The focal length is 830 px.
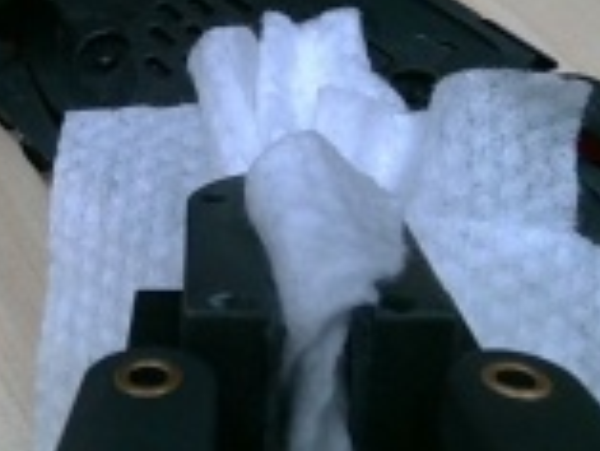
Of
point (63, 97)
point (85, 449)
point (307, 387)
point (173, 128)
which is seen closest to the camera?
point (85, 449)

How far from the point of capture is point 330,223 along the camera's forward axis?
86 millimetres

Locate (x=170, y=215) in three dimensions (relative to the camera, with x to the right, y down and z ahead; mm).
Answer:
(-16, -1, 101)

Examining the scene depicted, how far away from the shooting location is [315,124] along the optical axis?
0.104 meters

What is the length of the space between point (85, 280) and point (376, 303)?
38 millimetres

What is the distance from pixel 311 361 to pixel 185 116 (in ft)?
0.139

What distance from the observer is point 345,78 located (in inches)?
4.22

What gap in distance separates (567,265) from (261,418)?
42 millimetres

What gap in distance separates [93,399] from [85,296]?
0.035 m

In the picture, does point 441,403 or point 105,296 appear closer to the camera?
point 441,403

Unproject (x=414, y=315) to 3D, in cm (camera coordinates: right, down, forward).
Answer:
(1.0, 0.8, 7.5)

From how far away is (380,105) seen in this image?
103mm

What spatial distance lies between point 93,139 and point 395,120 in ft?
0.127

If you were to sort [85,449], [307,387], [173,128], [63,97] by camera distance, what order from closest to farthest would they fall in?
[85,449] → [307,387] → [173,128] → [63,97]

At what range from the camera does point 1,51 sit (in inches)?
5.76

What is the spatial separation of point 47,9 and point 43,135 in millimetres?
24

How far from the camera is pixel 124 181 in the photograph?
104 mm

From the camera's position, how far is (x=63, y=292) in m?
0.098

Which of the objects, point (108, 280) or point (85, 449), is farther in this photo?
point (108, 280)

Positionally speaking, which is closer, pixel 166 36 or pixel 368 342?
pixel 368 342

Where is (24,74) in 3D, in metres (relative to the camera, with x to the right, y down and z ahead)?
(-0.051, -0.028, 0.147)

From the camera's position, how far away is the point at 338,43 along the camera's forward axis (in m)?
0.110

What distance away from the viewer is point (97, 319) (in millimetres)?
97
